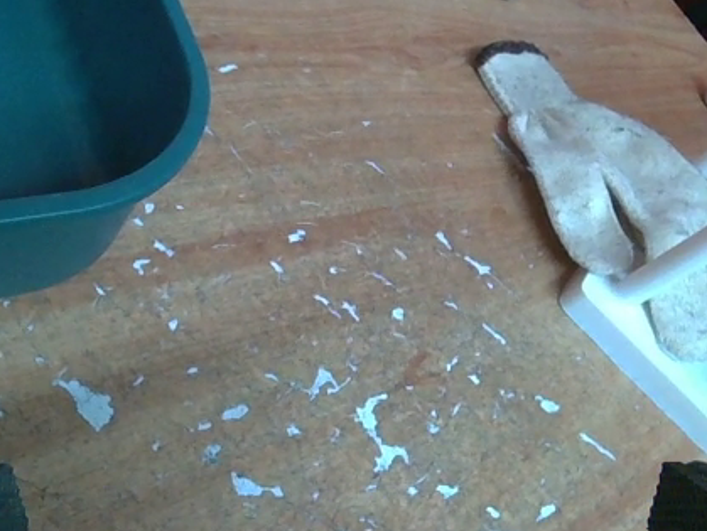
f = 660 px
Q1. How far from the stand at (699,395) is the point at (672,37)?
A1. 15.6 inches

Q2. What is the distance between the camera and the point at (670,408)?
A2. 12.0 inches

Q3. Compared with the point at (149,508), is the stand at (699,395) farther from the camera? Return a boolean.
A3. true

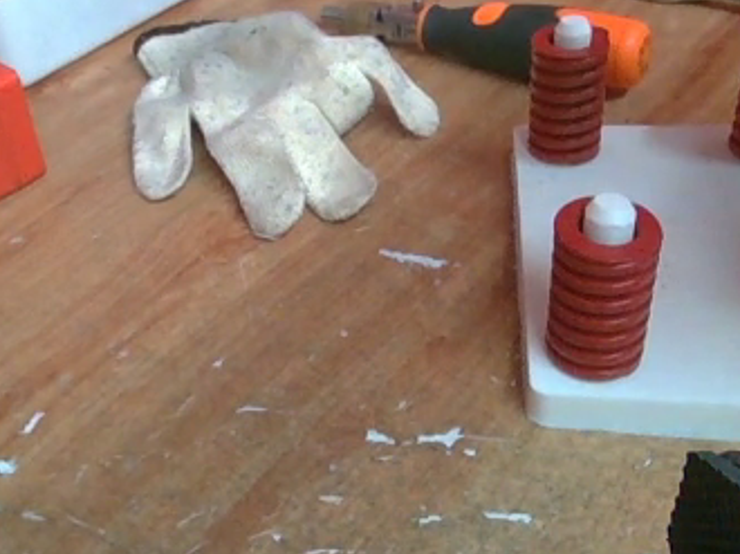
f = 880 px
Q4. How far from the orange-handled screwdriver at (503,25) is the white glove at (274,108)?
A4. 5.2 inches

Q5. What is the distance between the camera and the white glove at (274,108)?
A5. 15.8 inches

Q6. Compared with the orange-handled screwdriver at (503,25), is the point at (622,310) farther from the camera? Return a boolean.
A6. false

